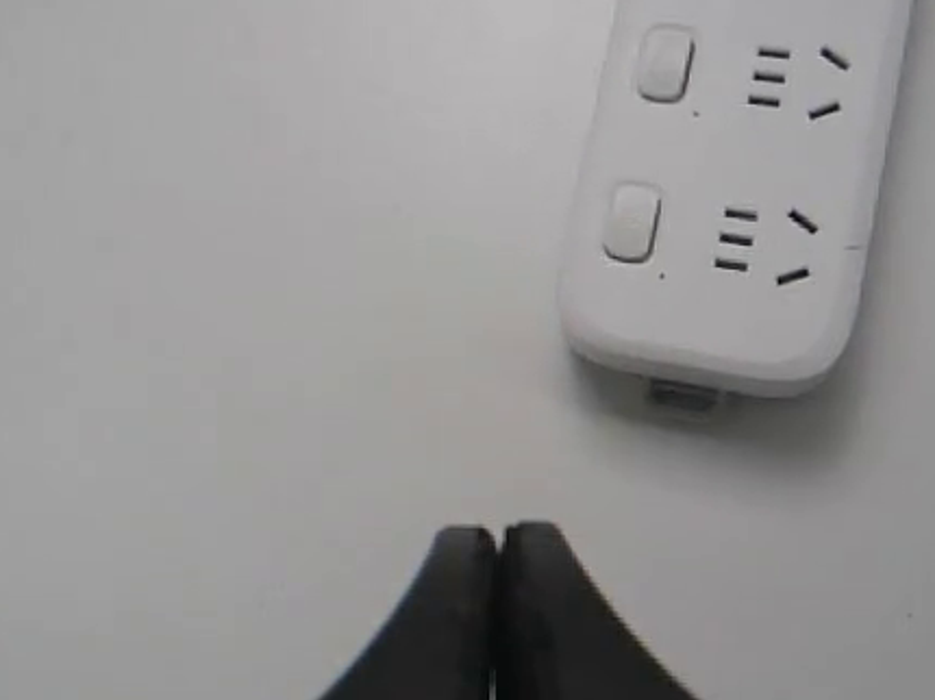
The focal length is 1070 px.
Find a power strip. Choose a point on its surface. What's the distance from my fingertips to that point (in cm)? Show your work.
Where the fingertips would meet: pixel (506, 645), depth ≈ 12.0 cm
Power strip: pixel (725, 203), depth ≈ 25.7 cm
Ahead = object depth − fingertip depth = 25.7 − 12.0 = 13.7 cm
Right of the fingertips ≈ 5.4 cm
Down from the fingertips ≈ -7.0 cm
Distance = √(ahead² + right² + down²) = √(13.7² + 5.4² + (-7.0)²) = 16.3 cm
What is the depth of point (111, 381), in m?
0.31
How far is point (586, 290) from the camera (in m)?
0.26
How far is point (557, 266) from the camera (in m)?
0.29
